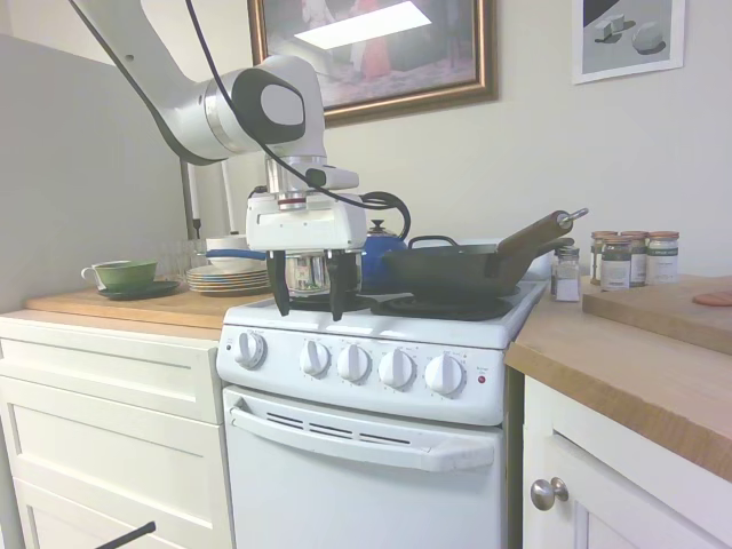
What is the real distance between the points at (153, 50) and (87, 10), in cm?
7.6
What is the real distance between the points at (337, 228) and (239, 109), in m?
0.18
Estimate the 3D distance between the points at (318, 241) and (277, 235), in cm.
7.7
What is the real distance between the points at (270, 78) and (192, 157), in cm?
15.3
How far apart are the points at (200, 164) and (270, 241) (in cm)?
14.0
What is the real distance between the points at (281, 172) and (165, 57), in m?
0.19
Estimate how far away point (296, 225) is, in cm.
62.7
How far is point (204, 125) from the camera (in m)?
0.53
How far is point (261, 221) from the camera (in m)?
0.67
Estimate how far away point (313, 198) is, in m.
0.59
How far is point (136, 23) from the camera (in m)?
0.50
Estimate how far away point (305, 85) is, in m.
0.59
